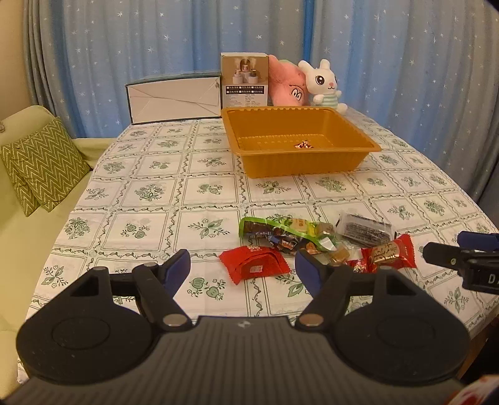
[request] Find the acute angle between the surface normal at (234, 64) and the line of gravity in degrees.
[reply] 86 degrees
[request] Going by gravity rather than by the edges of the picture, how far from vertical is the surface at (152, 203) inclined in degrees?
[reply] 90 degrees
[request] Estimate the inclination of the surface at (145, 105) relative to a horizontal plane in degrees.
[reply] 86 degrees
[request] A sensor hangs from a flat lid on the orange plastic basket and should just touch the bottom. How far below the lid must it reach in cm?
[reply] 5.1cm
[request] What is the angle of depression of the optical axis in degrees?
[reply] 40 degrees
